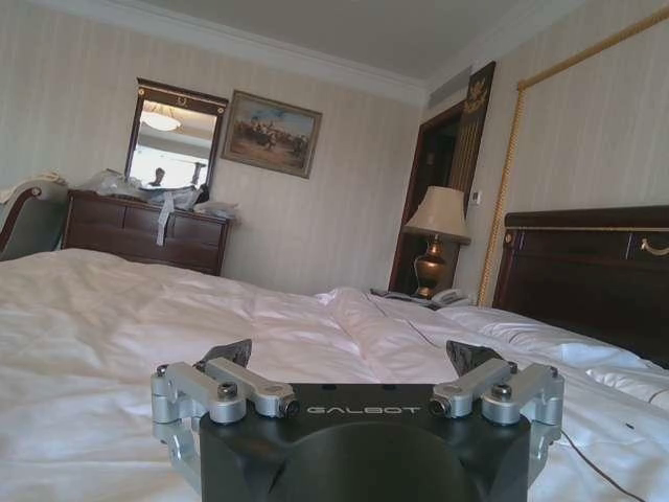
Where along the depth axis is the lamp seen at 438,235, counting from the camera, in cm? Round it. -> It's about 260 cm away.
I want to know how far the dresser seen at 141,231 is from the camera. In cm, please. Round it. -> I'd say 309 cm.
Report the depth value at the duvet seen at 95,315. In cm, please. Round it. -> About 85 cm.
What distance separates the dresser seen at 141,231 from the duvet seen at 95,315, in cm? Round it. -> I get 245 cm.
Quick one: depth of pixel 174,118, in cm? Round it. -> It's roughly 350 cm from the lens.
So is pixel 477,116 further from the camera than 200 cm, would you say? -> Yep
